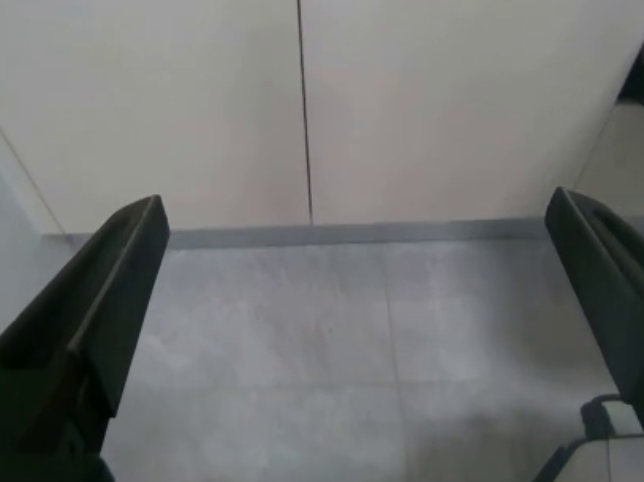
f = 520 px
**Question:** I'm trying to tell which is farther from the camera, the surface at x=347, y=476 or the surface at x=397, y=2.
**Answer:** the surface at x=347, y=476

**Question:** Figure out whether the surface at x=238, y=334 or the cabinet doors located at x=291, y=84 is nearer the camera.
**Answer:** the cabinet doors located at x=291, y=84

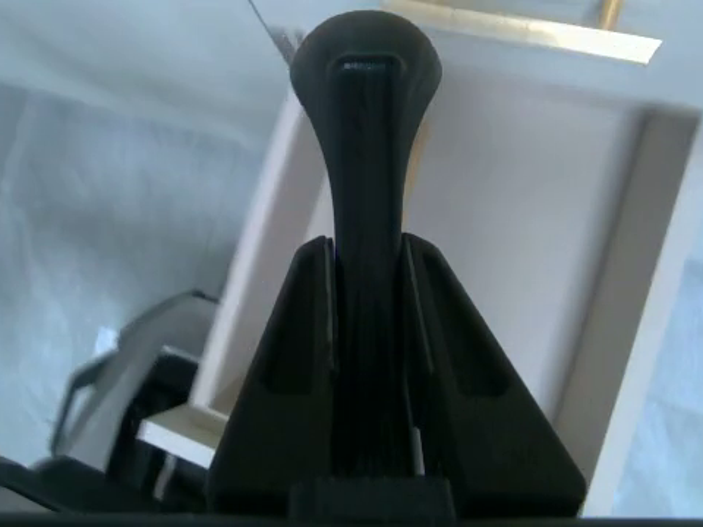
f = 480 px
**Question:** I'm trying to tell which is farther from the camera, the surface at x=659, y=393 or the surface at x=520, y=193.
**Answer:** the surface at x=659, y=393

**Question:** Figure out whether the surface at x=97, y=152 or the drawer located at x=525, y=191 is nearer the camera.
**Answer:** the drawer located at x=525, y=191

